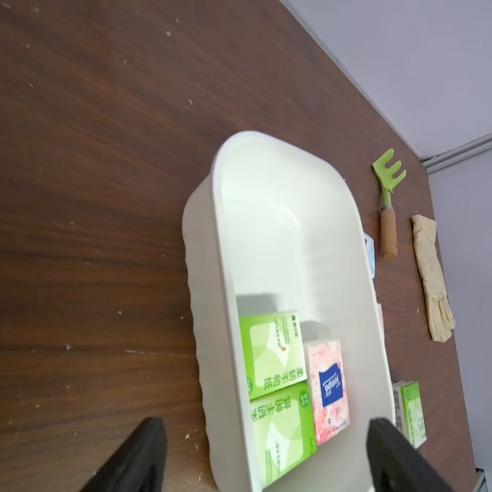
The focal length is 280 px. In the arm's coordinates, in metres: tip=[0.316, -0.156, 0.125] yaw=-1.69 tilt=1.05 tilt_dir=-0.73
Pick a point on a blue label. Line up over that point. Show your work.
Blue label: at (331, 383)
Where the gripper would land: (146, 395)
Error right in the picture ~ 0.141 m
Error up in the picture ~ 0.002 m
Picture right, in the arm's axes = (cos(yaw), sin(yaw)) = (cos(-1.69), sin(-1.69)) = (-0.119, -0.993)
Picture up, in the arm's axes = (-sin(yaw), cos(yaw)) = (0.993, -0.119)
Move = error right * picture right + error up * picture up = 0.141 * (-0.119, -0.993) + 0.002 * (0.993, -0.119) = (-0.015, -0.140) m
New position = tip + move = (0.316, -0.156) + (-0.015, -0.140) = (0.301, -0.296) m
Distance to move = sqrt((-0.015)**2 + (-0.140)**2) = 0.141 m
Already lined up (within 0.02 m)? 0.141 >= 0.02, so no
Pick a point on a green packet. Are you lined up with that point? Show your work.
Green packet: at (274, 354)
Where the gripper would land: (146, 395)
Error right in the picture ~ 0.074 m
Error up in the picture ~ 0.023 m
Picture right, in the arm's axes = (cos(yaw), sin(yaw)) = (cos(-1.69), sin(-1.69)) = (-0.119, -0.993)
Picture up, in the arm's axes = (-sin(yaw), cos(yaw)) = (0.993, -0.119)
Move = error right * picture right + error up * picture up = 0.074 * (-0.119, -0.993) + 0.023 * (0.993, -0.119) = (0.014, -0.076) m
New position = tip + move = (0.316, -0.156) + (0.014, -0.076) = (0.330, -0.232) m
Distance to move = sqrt(0.014**2 + (-0.076)**2) = 0.077 m
Lined up (within 0.02 m)? 0.077 >= 0.02, so no
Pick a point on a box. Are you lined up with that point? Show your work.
Box: at (323, 351)
Where the gripper would land: (146, 395)
Error right in the picture ~ 0.133 m
Error up in the picture ~ 0.026 m
Picture right, in the arm's axes = (cos(yaw), sin(yaw)) = (cos(-1.69), sin(-1.69)) = (-0.119, -0.993)
Picture up, in the arm's axes = (-sin(yaw), cos(yaw)) = (0.993, -0.119)
Move = error right * picture right + error up * picture up = 0.133 * (-0.119, -0.993) + 0.026 * (0.993, -0.119) = (0.010, -0.135) m
New position = tip + move = (0.316, -0.156) + (0.010, -0.135) = (0.326, -0.291) m
Distance to move = sqrt(0.010**2 + (-0.135)**2) = 0.135 m
Lined up (within 0.02 m)? 0.135 >= 0.02, so no
